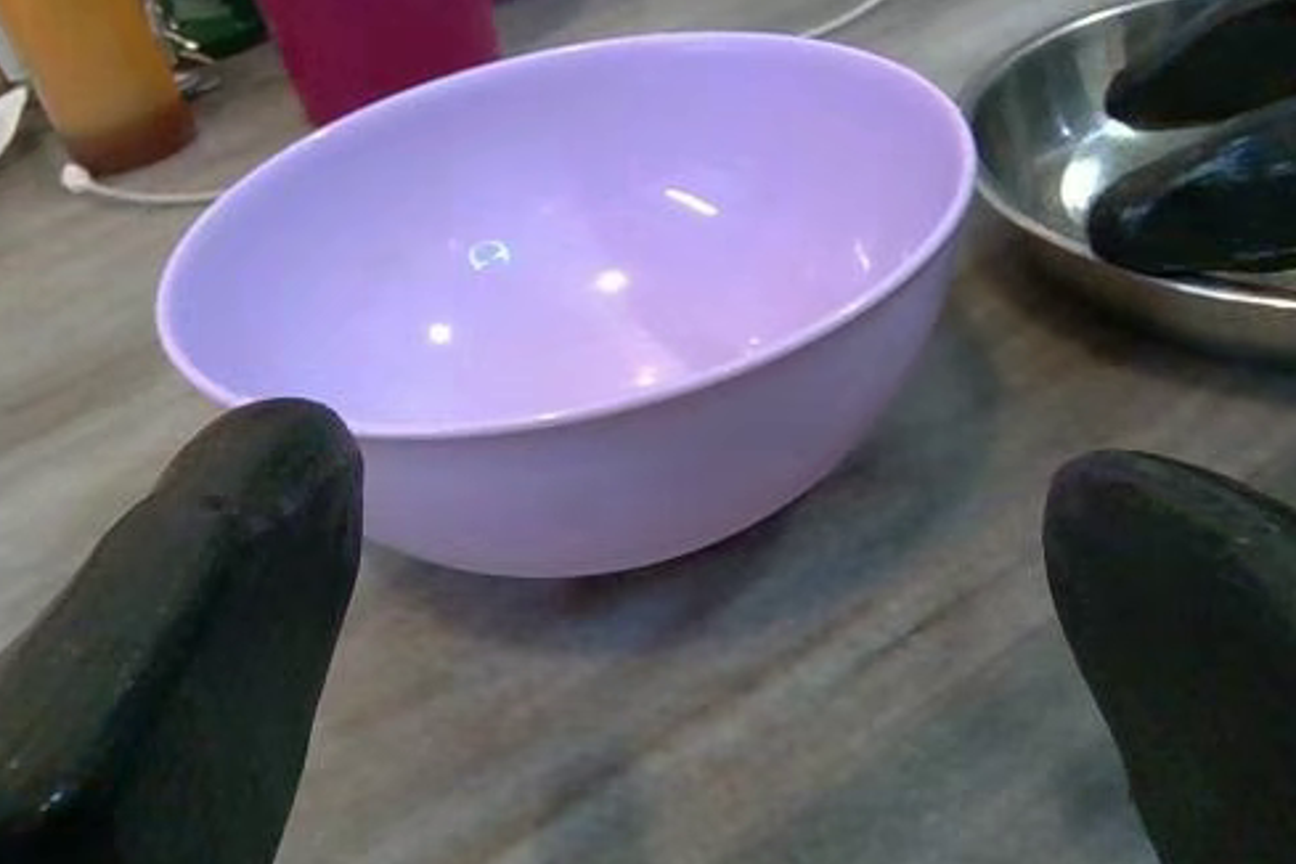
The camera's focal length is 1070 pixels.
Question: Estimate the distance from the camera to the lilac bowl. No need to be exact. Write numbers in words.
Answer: Twenty-five centimetres

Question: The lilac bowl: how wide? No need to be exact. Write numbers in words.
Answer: Eleven centimetres

